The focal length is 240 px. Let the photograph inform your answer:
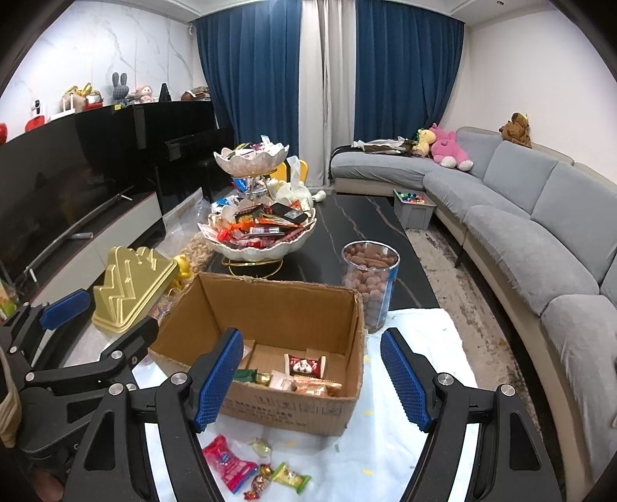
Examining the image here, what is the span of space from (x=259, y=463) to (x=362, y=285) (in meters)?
0.306

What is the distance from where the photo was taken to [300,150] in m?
2.303

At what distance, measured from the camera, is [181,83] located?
1767mm

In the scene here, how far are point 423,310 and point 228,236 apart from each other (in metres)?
0.451

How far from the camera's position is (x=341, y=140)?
7.573 ft

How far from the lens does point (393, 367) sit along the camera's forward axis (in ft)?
0.327

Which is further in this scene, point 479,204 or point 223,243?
point 479,204

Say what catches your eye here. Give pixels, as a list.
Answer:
- grey corner sofa (540, 216)
- red packet (227, 465)
- white cloth (417, 347)

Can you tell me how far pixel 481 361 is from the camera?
28.62 inches

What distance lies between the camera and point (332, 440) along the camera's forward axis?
10.20 inches

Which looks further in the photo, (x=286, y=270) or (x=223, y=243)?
(x=286, y=270)

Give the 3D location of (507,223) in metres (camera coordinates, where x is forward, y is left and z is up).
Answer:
(0.794, -0.884, 0.192)

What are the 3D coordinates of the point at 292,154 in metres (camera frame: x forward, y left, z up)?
(2.337, 0.210, 1.188)

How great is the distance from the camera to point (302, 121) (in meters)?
2.132

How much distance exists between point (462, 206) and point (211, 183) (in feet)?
6.289

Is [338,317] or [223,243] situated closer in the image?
[338,317]

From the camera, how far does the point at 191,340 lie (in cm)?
30.2

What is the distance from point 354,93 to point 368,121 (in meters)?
0.356
